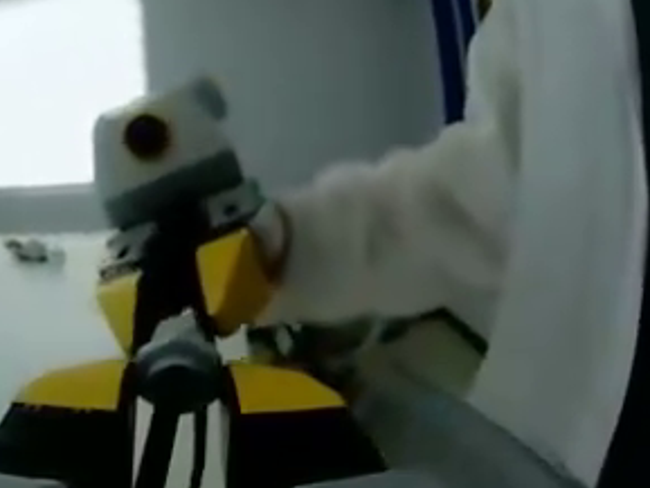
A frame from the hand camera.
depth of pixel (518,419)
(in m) 0.28
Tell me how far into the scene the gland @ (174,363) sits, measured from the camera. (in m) 0.11
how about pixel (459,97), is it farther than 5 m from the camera No.
